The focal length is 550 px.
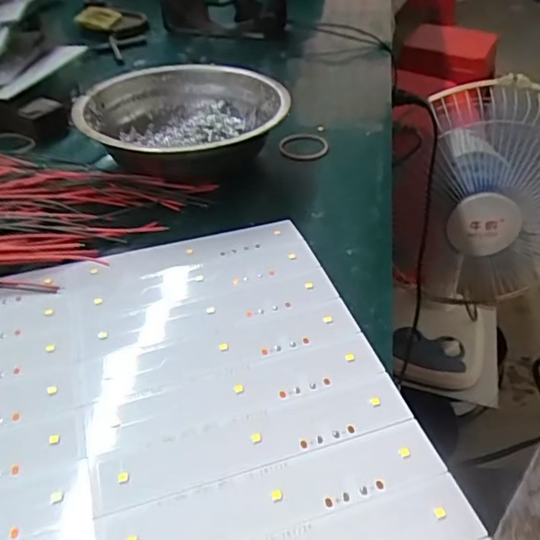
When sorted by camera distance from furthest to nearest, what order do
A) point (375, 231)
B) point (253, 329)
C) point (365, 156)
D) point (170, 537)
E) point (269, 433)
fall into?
point (365, 156) > point (375, 231) > point (253, 329) > point (269, 433) > point (170, 537)

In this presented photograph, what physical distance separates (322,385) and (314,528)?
57 millimetres

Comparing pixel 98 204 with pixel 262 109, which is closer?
pixel 98 204

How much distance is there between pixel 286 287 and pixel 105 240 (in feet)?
0.337

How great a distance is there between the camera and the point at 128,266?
0.282 meters

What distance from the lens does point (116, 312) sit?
0.837 ft

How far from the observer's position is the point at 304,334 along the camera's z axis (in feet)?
0.793

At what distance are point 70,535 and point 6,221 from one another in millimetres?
177

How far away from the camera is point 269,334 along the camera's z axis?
0.242 metres

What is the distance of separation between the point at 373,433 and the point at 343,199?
160 mm

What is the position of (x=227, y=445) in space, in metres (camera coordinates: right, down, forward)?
(-0.015, 0.064, 0.202)

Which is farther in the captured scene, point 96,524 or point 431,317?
point 431,317

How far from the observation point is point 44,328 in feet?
0.813

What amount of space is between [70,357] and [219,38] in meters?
0.455

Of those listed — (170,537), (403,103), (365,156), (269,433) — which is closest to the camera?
(170,537)

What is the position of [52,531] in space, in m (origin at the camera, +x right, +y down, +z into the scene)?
(-0.071, 0.085, 0.180)

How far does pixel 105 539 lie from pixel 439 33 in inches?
77.49

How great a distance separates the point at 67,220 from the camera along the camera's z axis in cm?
29.8

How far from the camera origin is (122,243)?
11.66 inches

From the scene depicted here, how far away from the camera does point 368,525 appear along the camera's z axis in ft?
0.588

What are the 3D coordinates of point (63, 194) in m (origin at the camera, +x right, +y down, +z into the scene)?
(-0.114, -0.042, 0.307)

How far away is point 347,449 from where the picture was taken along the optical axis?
200 mm

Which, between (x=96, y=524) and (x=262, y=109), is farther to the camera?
(x=262, y=109)
